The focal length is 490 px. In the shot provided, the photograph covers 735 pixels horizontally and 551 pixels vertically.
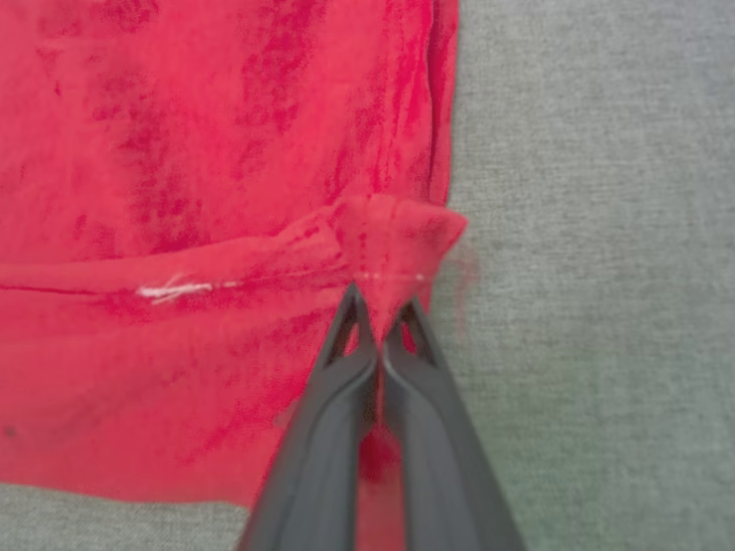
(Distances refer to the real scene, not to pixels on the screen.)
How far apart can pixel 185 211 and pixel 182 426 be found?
6.1 cm

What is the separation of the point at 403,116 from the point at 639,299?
0.081 meters

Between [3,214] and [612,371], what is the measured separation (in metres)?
0.187

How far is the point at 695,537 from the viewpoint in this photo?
0.111 meters

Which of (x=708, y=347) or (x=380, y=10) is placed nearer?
(x=708, y=347)

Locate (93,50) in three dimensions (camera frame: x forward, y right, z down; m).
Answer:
(0.157, -0.090, -0.074)

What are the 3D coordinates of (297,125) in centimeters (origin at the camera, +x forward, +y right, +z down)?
(14.6, -2.1, -4.5)

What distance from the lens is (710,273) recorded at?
124mm

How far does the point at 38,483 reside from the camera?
136 mm

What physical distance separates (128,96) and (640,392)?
17.0 centimetres

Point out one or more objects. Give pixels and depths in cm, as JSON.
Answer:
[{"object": "red garment", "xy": [39, 139], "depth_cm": 16.0}]

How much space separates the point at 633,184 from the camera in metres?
0.132

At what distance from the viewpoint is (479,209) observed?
0.135m

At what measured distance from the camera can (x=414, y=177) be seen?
5.18 inches

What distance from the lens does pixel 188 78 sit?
153 millimetres

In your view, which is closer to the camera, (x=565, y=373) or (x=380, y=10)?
(x=565, y=373)

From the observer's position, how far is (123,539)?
12.9cm
